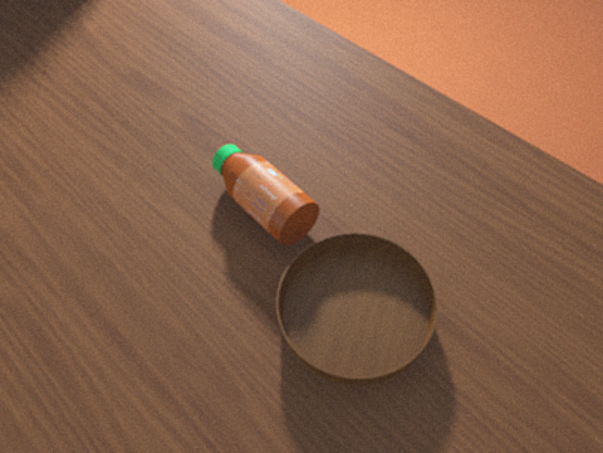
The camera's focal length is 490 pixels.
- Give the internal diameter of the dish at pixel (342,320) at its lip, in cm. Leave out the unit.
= 12
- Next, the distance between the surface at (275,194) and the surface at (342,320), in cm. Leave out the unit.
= 12
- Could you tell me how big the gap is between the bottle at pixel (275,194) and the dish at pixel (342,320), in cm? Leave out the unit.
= 2
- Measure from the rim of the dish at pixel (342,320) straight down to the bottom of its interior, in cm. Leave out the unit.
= 2
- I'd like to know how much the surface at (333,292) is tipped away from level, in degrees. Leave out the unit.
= 0
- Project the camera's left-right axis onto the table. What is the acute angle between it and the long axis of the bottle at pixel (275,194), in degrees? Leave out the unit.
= 48
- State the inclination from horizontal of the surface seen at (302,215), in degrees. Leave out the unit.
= 90
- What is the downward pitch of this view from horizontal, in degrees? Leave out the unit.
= 55
